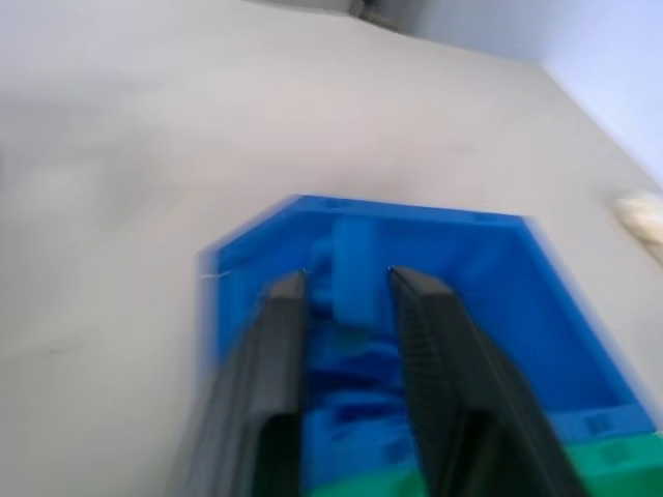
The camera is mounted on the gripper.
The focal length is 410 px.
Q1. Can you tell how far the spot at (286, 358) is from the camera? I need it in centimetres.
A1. 6.2 centimetres.

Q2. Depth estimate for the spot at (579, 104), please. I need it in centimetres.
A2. 65.2 centimetres.

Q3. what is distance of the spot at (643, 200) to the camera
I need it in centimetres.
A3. 47.2 centimetres.

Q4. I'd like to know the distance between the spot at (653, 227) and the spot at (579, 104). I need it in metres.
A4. 0.291 metres.

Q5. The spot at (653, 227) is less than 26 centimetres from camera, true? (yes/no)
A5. No.

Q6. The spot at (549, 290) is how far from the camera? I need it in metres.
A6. 0.201 metres.

